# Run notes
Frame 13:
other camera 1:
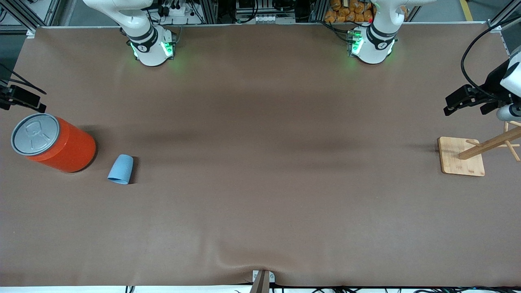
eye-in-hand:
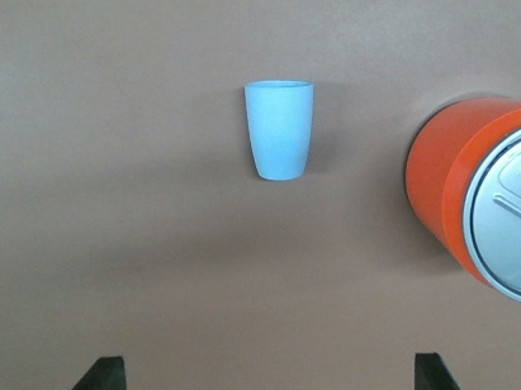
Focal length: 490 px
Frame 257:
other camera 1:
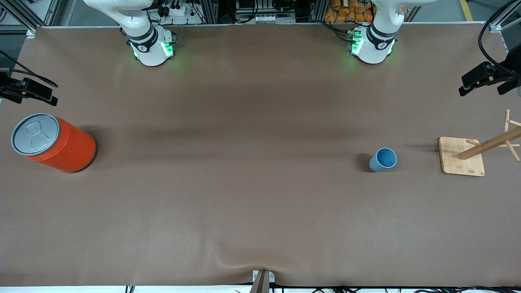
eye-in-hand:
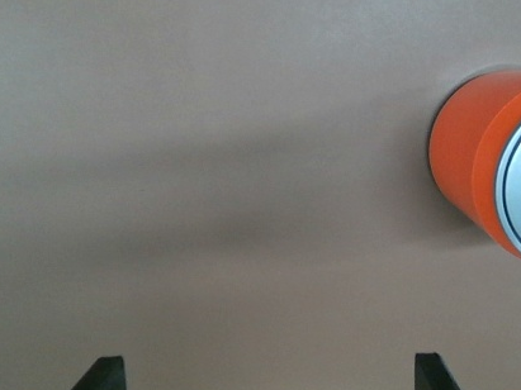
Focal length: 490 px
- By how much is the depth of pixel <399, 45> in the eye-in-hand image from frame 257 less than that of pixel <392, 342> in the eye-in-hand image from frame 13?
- 8.5 centimetres.
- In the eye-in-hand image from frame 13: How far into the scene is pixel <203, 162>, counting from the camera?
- 61.4 centimetres.
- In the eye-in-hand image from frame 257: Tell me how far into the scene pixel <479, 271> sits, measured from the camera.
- 62.1 centimetres.
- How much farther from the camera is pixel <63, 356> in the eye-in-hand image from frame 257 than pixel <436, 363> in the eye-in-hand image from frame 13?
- 58.1 centimetres.
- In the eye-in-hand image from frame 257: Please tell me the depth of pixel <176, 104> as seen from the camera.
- 60.6 centimetres.
